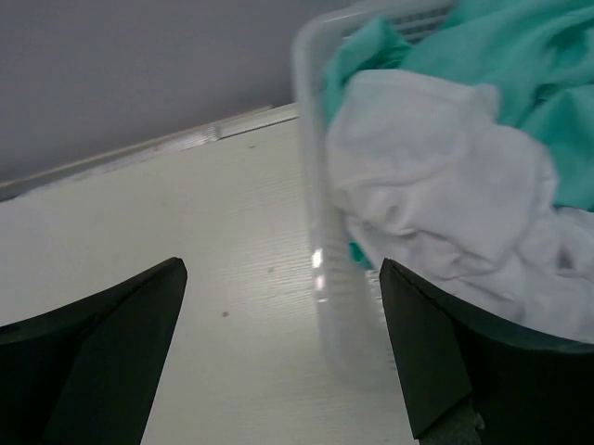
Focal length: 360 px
1. Is the distance from the camera to the surface at (381, 315) smaller than the distance from the camera to the surface at (116, 326)? Return a boolean.
false
2. Is the distance from the camera to the surface at (121, 388) smaller than the distance from the camera to the surface at (105, 87)? Return a boolean.
true
3. Is the distance from the camera to the surface at (466, 168) smaller than the distance from the camera to the surface at (400, 269)? Return a boolean.
false
4. how far away is the surface at (386, 137) from the camera in this shot
~333 millimetres
